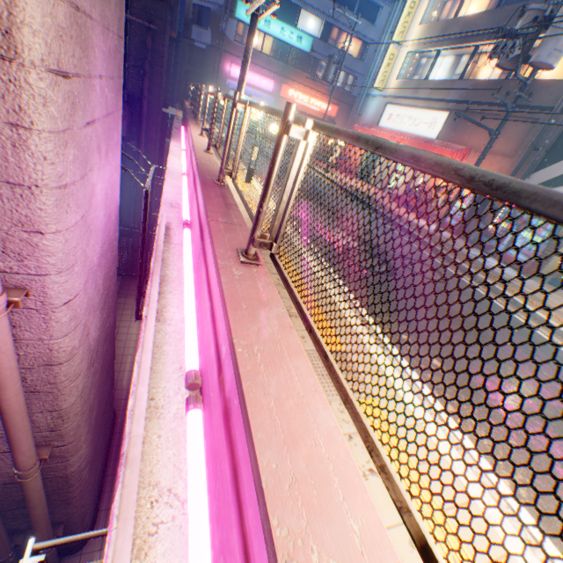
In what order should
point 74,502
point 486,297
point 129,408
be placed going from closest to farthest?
point 486,297 → point 129,408 → point 74,502

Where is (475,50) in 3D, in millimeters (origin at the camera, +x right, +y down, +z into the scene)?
(10142, -12074, 14719)

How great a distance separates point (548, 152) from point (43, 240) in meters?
16.0

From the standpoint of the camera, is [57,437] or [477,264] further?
[477,264]

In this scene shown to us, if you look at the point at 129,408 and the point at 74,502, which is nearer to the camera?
the point at 129,408

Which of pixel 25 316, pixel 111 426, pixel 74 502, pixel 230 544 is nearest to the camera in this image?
pixel 230 544

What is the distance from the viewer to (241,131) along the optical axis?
4.36 meters

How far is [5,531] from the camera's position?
410cm

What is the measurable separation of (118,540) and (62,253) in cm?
228

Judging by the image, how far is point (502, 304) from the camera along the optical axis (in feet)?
25.5

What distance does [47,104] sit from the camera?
1.95m

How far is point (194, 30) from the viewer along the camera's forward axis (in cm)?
2662

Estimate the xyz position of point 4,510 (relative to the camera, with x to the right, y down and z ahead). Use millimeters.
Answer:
(-4196, 3476, 4270)

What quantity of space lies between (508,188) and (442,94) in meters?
20.3

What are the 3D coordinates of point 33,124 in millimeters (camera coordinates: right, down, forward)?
(-1712, -1086, 1946)

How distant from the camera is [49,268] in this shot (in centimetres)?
251

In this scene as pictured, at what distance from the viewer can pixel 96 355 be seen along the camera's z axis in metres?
4.18

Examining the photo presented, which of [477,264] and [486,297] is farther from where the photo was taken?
[477,264]

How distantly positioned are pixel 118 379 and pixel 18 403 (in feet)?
22.1

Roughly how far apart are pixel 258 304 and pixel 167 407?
983mm

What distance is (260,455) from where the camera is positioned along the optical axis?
1186 millimetres

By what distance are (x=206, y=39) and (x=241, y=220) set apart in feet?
106

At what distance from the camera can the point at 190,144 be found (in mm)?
7914
